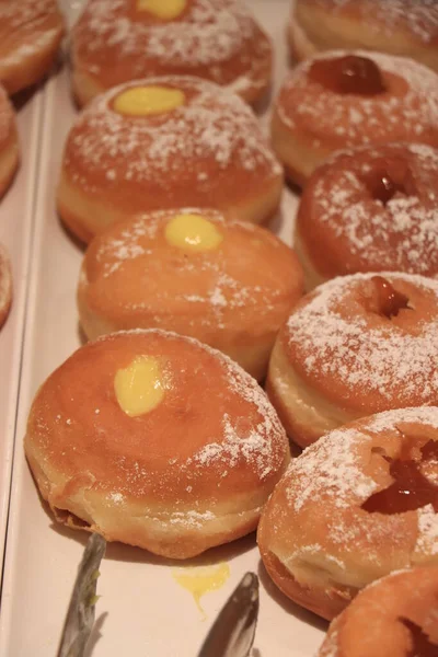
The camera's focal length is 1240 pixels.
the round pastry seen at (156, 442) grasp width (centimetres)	8.4
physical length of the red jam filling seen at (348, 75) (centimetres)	3.3
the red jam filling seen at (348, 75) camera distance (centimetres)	55.5
